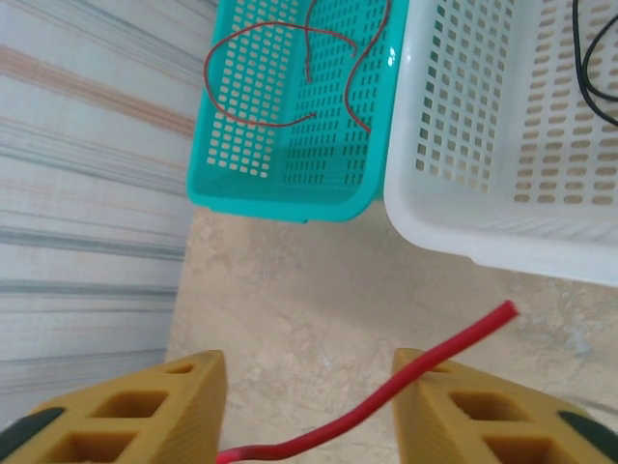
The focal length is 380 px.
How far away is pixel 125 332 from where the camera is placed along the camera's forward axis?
64.3 cm

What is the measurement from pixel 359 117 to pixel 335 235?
12.7 cm

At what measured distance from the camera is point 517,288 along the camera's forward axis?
0.910 feet

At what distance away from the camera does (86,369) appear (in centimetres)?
60.9

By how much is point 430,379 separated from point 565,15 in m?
0.316

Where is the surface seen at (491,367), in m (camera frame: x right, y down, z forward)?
(0.138, 0.103, 0.282)

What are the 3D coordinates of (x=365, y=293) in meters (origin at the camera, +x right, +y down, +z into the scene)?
(0.057, 0.062, 0.370)

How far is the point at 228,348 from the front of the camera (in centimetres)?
51.0

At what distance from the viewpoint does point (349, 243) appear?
1.288 feet

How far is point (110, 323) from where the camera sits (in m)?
0.625

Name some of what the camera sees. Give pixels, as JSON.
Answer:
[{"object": "red cable", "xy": [382, 394]}]

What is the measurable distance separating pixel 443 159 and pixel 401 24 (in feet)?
0.309

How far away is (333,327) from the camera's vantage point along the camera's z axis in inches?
15.38

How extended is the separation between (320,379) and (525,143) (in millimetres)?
288

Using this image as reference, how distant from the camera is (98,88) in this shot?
565 millimetres

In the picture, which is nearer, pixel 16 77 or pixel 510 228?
pixel 510 228

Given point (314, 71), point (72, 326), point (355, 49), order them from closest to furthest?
point (355, 49) → point (314, 71) → point (72, 326)

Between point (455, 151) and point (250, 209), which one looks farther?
point (250, 209)
